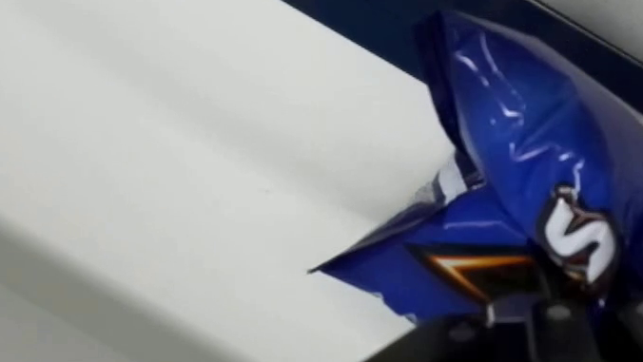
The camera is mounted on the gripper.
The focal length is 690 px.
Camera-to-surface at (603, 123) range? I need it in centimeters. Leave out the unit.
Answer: 14.0
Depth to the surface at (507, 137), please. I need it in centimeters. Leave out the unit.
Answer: 14.5
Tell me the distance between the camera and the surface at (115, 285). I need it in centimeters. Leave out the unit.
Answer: 41.5
